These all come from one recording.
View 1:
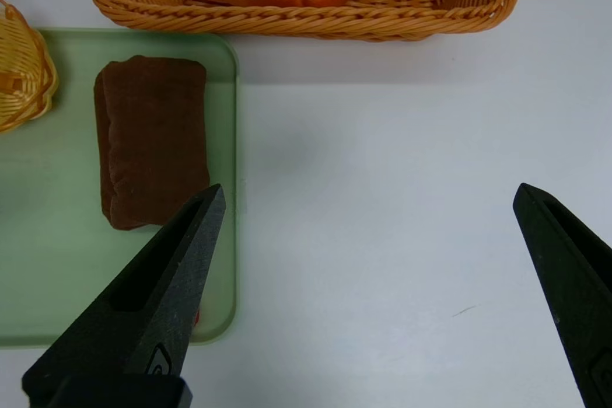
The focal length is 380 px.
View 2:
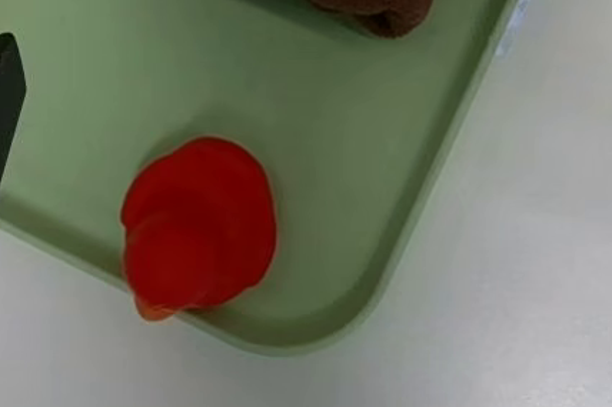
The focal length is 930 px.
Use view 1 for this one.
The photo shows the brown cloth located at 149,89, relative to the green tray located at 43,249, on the right.
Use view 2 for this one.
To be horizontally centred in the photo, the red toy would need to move right.
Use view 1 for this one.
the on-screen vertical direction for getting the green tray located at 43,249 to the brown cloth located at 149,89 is up
